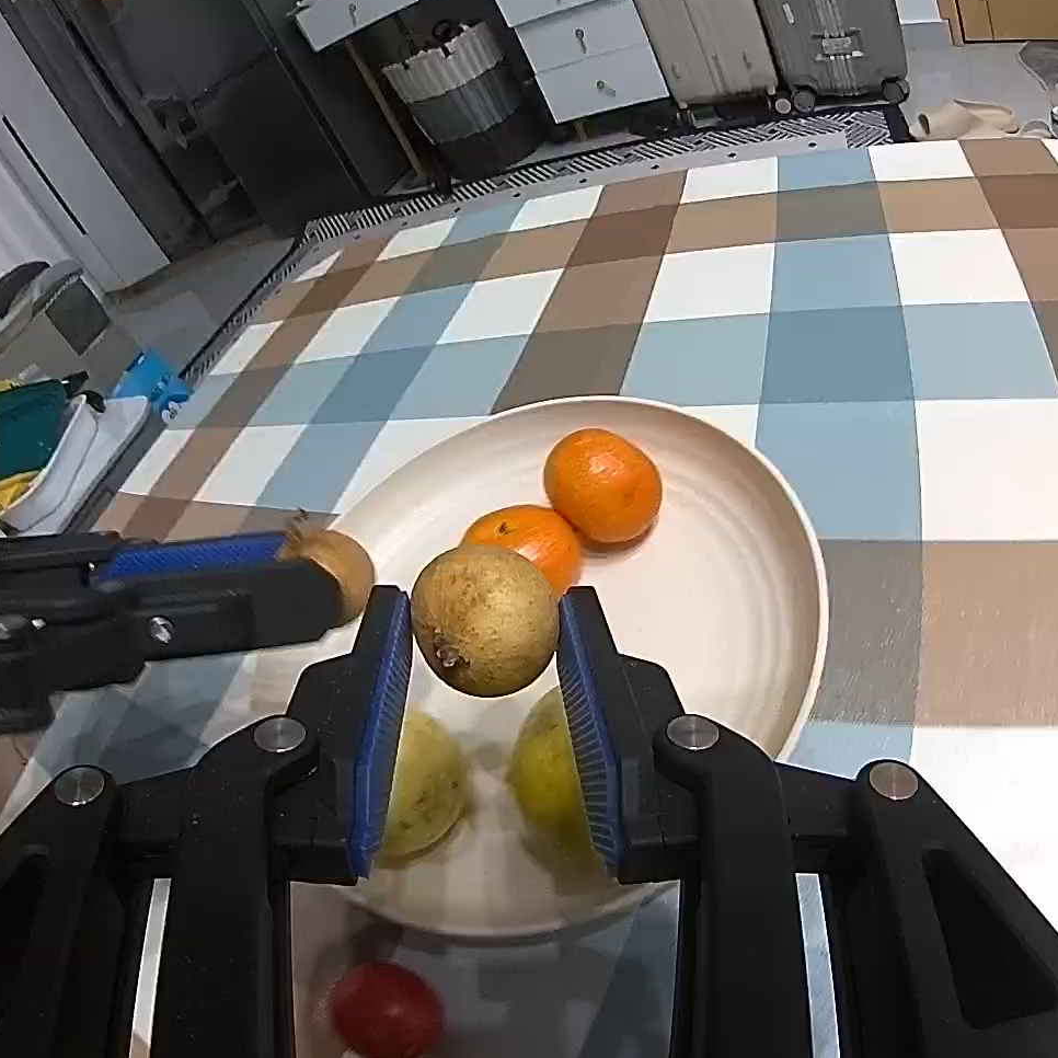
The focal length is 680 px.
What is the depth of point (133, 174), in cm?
260.4
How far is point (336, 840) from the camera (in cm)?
6.4
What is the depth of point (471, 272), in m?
0.453
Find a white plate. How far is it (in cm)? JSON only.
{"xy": [720, 597], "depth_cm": 20.2}
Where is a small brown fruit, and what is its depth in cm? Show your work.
Pixel: (482, 602)
Edges: (484, 545), (484, 697)
Span in pixels = 697 - 545 = 152 px
Real span: about 2.7 cm
Distance = focal length * real span / span in pixels = 680 * 2.7 / 152 = 12.1 cm
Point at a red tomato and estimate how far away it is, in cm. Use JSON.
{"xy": [384, 1012], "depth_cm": 12.6}
